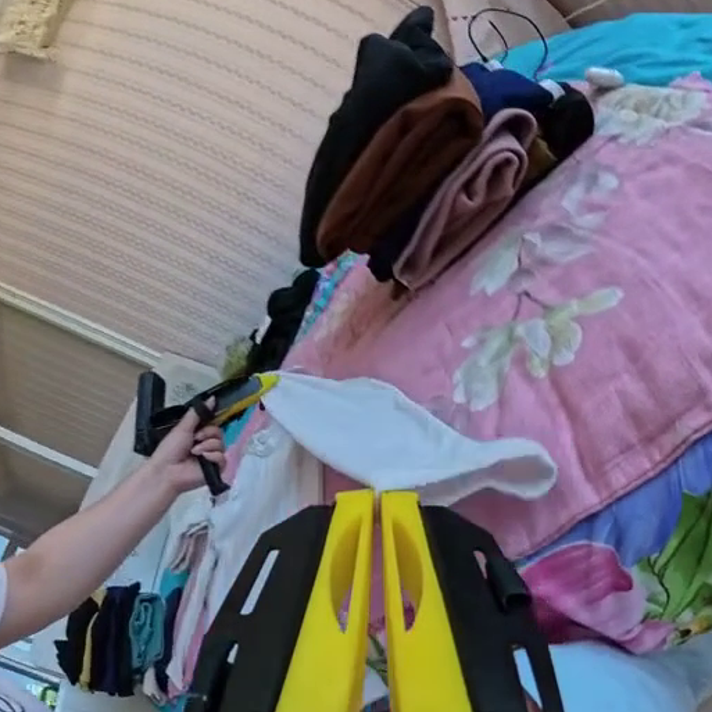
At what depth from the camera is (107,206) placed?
6.507 feet

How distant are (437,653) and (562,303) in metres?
0.313

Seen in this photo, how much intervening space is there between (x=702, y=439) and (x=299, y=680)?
231 mm

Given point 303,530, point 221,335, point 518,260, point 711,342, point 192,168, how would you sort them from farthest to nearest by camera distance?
point 221,335
point 192,168
point 518,260
point 711,342
point 303,530

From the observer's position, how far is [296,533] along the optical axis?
9.0cm

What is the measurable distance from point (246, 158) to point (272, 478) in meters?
1.743

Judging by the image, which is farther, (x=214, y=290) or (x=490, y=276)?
(x=214, y=290)

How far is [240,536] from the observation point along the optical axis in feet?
2.451

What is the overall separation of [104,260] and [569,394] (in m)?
2.591

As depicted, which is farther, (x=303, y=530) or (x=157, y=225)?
(x=157, y=225)

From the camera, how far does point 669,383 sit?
0.185m

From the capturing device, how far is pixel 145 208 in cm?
200.7

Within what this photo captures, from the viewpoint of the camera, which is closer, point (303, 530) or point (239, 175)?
point (303, 530)

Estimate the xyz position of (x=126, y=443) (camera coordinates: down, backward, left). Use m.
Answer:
(0.371, -1.800, 1.187)

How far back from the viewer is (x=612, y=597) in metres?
0.181

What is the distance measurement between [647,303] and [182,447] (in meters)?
0.488

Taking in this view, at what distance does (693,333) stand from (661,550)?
13.1cm

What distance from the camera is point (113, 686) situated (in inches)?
30.01

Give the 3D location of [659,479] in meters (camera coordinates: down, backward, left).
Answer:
(0.056, -0.175, -0.175)

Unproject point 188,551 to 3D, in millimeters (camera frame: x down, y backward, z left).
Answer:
(582, -1064, 552)

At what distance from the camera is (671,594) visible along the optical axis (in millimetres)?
167

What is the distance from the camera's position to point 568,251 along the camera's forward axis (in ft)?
1.117

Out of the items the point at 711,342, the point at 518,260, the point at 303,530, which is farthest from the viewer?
the point at 518,260
